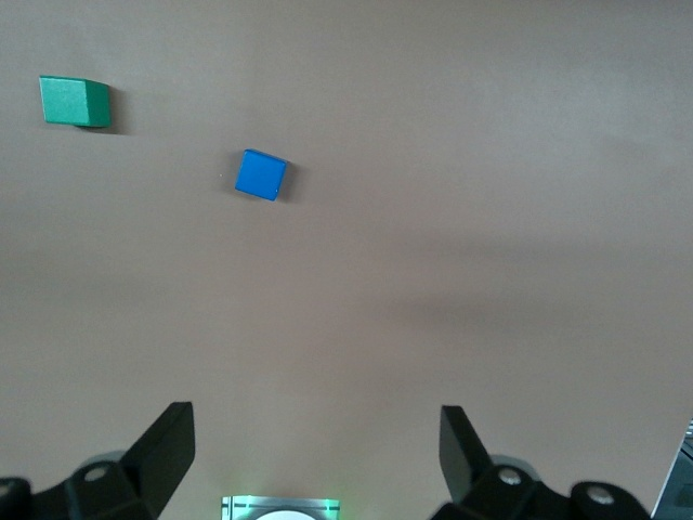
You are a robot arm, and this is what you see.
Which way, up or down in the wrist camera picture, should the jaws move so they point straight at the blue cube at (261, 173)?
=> up
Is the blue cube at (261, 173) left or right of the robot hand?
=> left
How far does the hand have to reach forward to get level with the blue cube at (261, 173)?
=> approximately 35.3 cm
